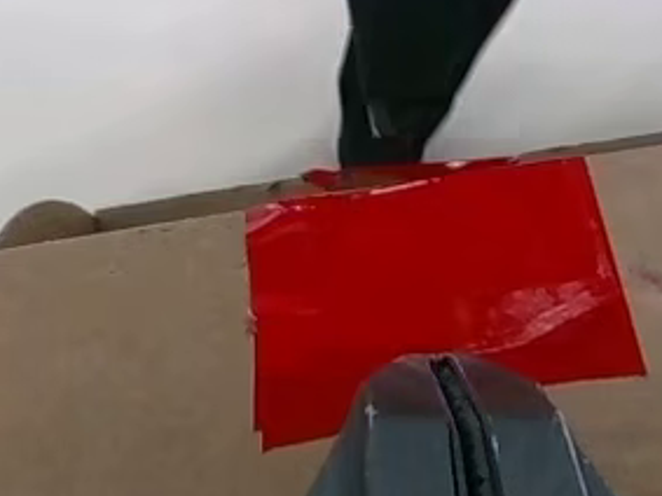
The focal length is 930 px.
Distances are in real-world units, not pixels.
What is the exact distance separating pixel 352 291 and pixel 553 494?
0.058 meters

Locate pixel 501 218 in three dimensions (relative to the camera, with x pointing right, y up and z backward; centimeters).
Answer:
(2.3, 0.4, -12.5)

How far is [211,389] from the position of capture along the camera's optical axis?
0.117 metres

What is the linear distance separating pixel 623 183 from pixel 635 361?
0.029 m

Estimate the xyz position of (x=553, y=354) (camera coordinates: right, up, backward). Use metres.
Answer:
(0.027, -0.013, -0.110)

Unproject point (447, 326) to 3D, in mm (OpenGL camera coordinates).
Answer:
(15, -10, -115)

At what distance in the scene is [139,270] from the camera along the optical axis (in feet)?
0.442

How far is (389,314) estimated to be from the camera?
117mm

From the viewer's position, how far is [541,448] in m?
0.070

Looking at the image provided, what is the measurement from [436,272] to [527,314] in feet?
0.044

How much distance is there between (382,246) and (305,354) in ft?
0.062

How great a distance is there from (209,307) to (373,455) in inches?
2.31

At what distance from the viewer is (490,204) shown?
127 mm

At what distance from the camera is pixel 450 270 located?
0.395ft

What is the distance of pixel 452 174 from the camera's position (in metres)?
0.132

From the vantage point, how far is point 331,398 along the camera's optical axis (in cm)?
11.0

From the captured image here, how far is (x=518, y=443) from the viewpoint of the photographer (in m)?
0.070
